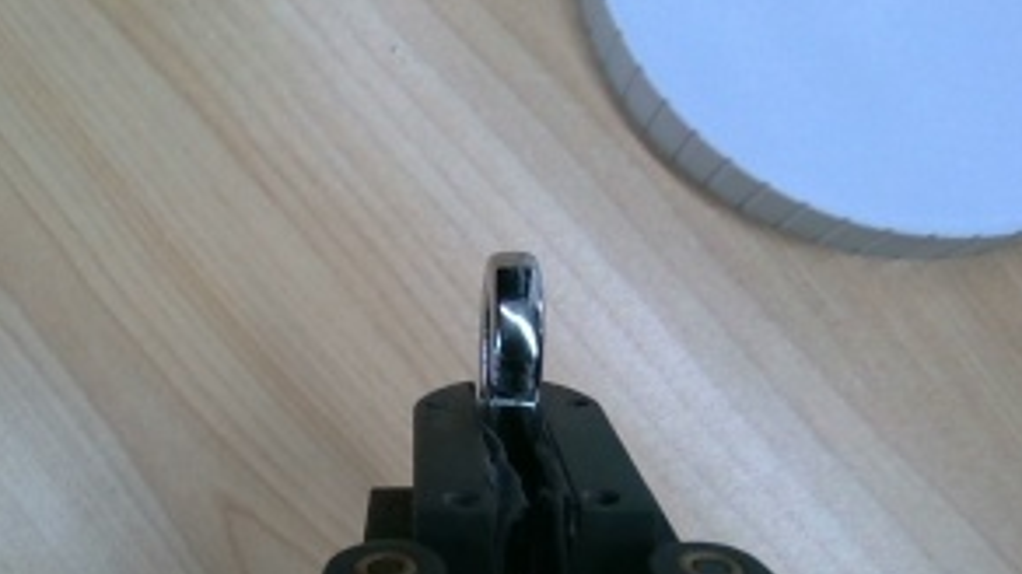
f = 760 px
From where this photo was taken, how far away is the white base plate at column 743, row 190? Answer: roughly 0.182 meters
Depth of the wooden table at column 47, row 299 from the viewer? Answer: roughly 0.191 meters
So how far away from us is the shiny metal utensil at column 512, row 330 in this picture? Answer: roughly 0.100 meters
